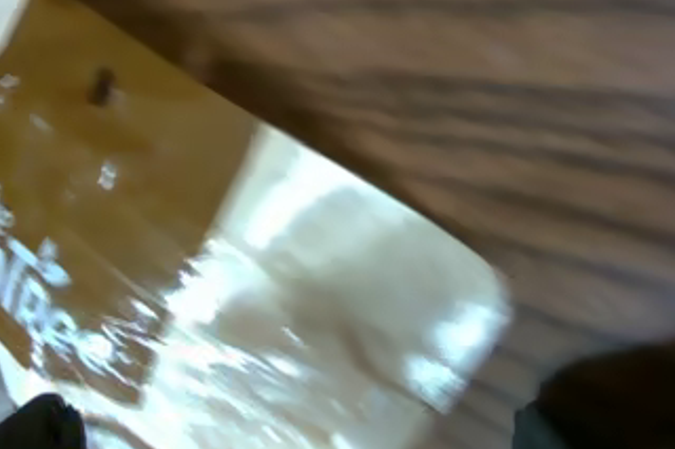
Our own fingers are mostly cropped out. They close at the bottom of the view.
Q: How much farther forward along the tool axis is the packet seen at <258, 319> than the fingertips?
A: It's 1.0 in.
